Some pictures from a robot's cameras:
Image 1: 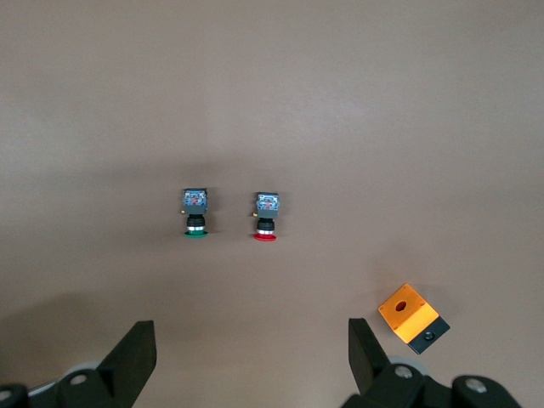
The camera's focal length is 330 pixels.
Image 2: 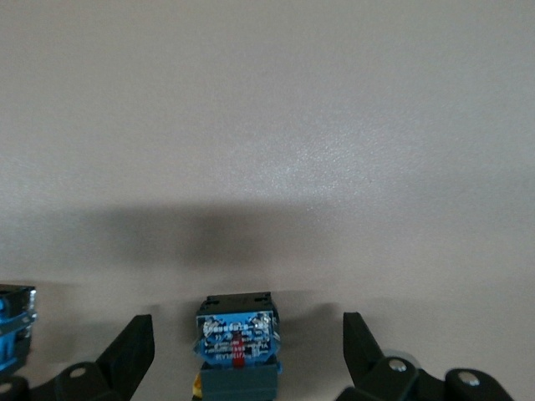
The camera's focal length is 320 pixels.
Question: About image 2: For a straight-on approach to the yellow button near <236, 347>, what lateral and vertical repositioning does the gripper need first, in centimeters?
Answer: 0.4 to the left, 0.2 down

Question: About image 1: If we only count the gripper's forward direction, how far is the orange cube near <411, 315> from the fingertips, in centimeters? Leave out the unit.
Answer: 34.6

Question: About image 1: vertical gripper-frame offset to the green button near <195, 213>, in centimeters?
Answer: 0.5 up

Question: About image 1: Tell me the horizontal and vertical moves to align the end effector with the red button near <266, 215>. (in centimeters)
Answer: 0.2 to the right, 0.1 up

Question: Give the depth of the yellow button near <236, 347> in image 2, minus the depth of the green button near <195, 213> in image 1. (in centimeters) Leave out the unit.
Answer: -38.0

